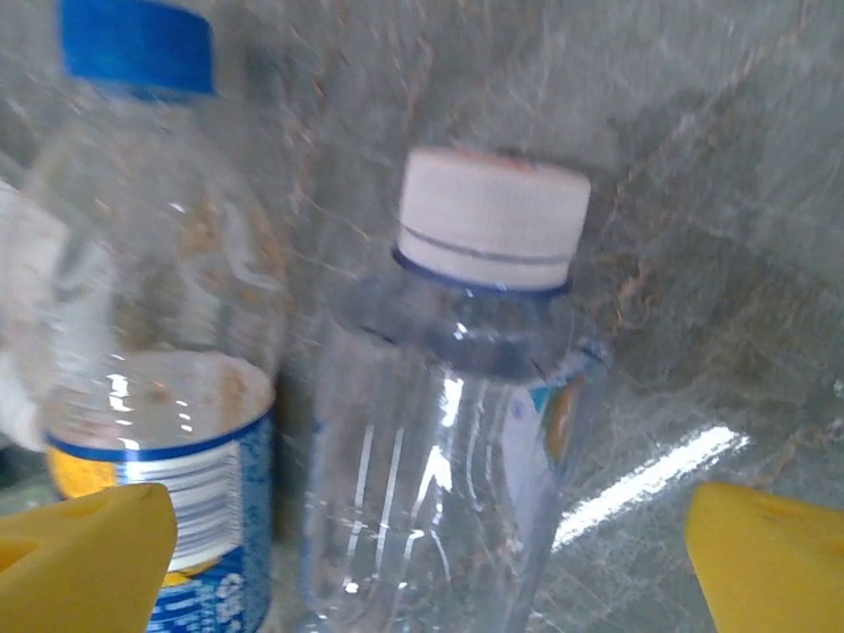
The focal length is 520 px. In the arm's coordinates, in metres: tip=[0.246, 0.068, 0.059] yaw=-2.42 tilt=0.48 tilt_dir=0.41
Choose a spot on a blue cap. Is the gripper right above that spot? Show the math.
Blue cap: at (139, 45)
Spot straight below the gripper: (506, 403)
Error right in the picture ≈ -0.070 m
Error up in the picture ≈ 0.083 m
Picture right, in the arm's axes = (cos(yaw), sin(yaw)) = (cos(-2.42), sin(-2.42)) = (-0.751, -0.661)
Picture up, in the arm's axes = (-sin(yaw), cos(yaw)) = (0.661, -0.751)
Move = error right × picture right + error up × picture up = -0.070 × (-0.751, -0.661) + 0.083 × (0.661, -0.751) = (0.107, -0.016) m
Target = tip + move = (0.246, 0.068) + (0.107, -0.016) = (0.353, 0.052) m
Length of the move = √(0.107² + (-0.016)²) = 0.108 m
Lined up (within 0.02 m)? 0.108 ≥ 0.02, so no
